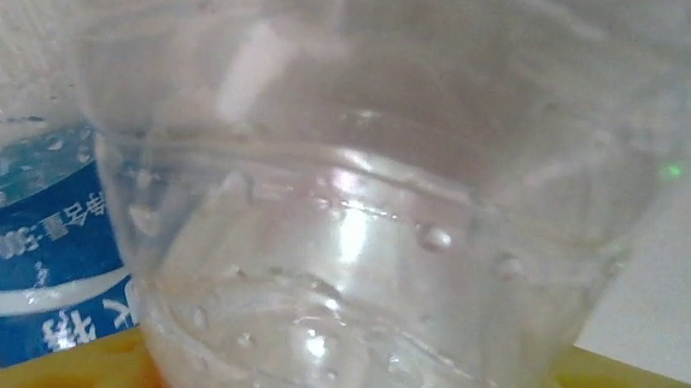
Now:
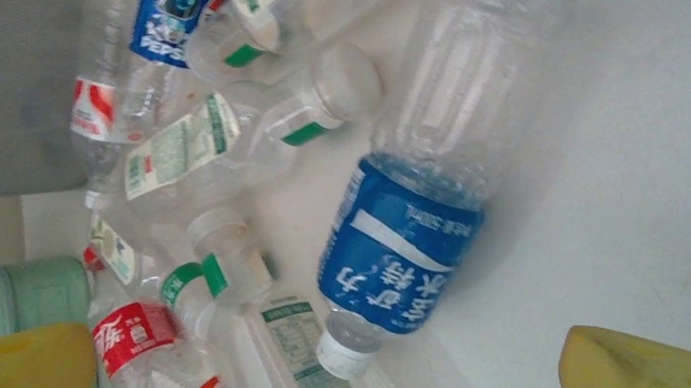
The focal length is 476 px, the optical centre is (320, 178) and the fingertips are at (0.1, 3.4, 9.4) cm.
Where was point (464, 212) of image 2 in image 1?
[68, 184]
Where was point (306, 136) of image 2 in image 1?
out of view
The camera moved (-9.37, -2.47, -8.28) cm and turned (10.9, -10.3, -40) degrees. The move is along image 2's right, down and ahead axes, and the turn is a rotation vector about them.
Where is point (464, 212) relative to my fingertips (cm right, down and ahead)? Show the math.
Match in image 1: (68, 184)
Lens distortion: small
Corrected for the turn = (68, 184) rotated by (-10.9, 10.3, 40) degrees = (186, 141)
Disparity in x = 186 - 464 = -278 px
Pixels from centre = 186 - 320 = -134 px
Depth = (focal length * move right - pixels from centre * move ahead) / disparity = (476 * (-9.37) - (-134) * (-8.28)) / (-278) = (-4460.12 - 1109.52) / (-278) = -5569.64 / (-278) = 20.0 cm
Right of the camera = (x - centre x) * depth / focal length = (464 - 320) * 20.0 / 476 = 6.1 cm
Down from the camera = (y - centre y) * depth / focal length = (212 - 178) * 20.0 / 476 = 1.4 cm
Offset = (right, down, depth) - fingertips = (6.1, 1.4, 20.0) - (0.1, 3.4, 9.4) = (6.0, -2.0, 10.6) cm
Would closing now pinch that exact spot? no
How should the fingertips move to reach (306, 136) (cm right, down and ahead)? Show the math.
Match in image 1: out of view, so can't triangulate
Estimated depth ~ 27.6 cm
Right of the camera = (x - centre x) * depth / focal length = (306 - 320) * 27.6 / 476 = -0.8 cm
Down from the camera = (y - centre y) * depth / focal length = (136 - 178) * 27.6 / 476 = -2.4 cm
Offset = (right, down, depth) - fingertips = (-0.8, -2.4, 27.6) - (0.1, 3.4, 9.4) = (-0.9, -5.8, 18.2) cm
Would closing now pinch that exact spot? no
